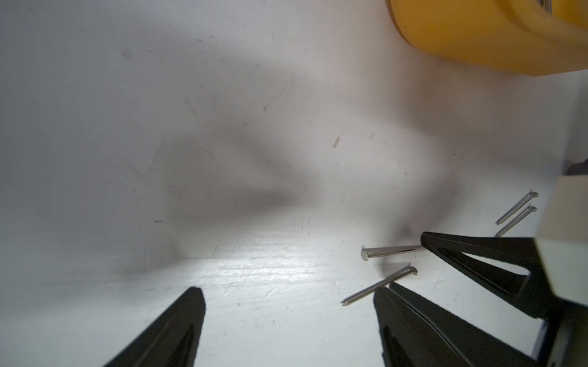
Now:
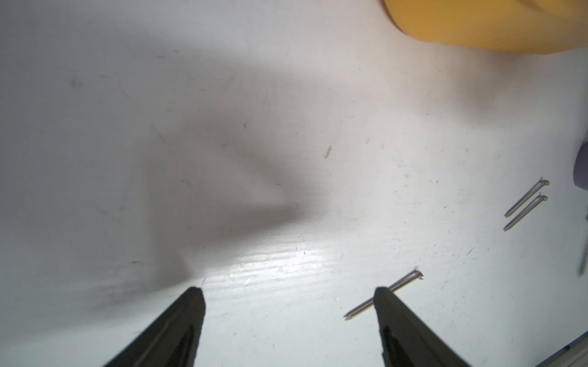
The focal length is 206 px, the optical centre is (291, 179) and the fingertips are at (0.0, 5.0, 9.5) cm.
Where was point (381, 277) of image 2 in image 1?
[378, 268]
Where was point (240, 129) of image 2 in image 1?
[260, 111]
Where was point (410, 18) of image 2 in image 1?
[415, 29]
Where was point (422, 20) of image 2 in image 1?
[425, 32]
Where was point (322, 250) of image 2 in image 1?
[325, 234]
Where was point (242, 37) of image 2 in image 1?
[270, 32]
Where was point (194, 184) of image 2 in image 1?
[216, 157]
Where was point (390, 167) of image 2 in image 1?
[390, 163]
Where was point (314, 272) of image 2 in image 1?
[315, 255]
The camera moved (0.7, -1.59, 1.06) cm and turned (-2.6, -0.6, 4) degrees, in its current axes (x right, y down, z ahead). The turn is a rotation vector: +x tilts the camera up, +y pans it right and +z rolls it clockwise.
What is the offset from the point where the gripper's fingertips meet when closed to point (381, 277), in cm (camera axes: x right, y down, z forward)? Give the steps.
Same point in image 1: (378, 268)
Lens distortion: small
Without the rotation = (378, 268) rotated by (2.6, 0.6, -4) degrees = (385, 251)
Disparity in y = 251 − 277 = -26 px
Pixels from centre = 251 − 179 = 72 px
Depth = (focal length × move down − pixels from centre × move ahead) / disparity = (206 × (-1.59) − 72 × 1.06) / (-26) = (-327.54 − 76.32) / (-26) = -403.86 / (-26) = 15.5 cm
Right of the camera ≈ 6.8 cm
Down from the camera ≈ 6.9 cm
Offset = (right, down, depth) − fingertips = (6.8, 6.9, 15.5) − (0.0, 5.0, 9.5) = (6.8, 1.9, 6.0) cm
Between the fingers? no
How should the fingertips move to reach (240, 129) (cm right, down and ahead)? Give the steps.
Same point in image 1: (260, 111)
Lens distortion: small
Without the rotation = (260, 111) rotated by (2.6, 0.6, -4) degrees = (257, 103)
Disparity in y = 103 − 129 = -26 px
Pixels from centre = 103 − 179 = -76 px
Depth = (focal length × move down − pixels from centre × move ahead) / disparity = (206 × (-1.59) − (-76) × 1.06) / (-26) = (-327.54 − (-80.56)) / (-26) = -246.98 / (-26) = 9.5 cm
Right of the camera = (x − centre x) × depth / focal length = (240 − 291) × 9.5 / 206 = -2.4 cm
Down from the camera = (y − centre y) × depth / focal length = (129 − 179) × 9.5 / 206 = -2.3 cm
Offset = (right, down, depth) − fingertips = (-2.4, -2.3, 9.5) − (0.0, 5.0, 9.5) = (-2.4, -7.3, 0.0) cm
Between the fingers? no
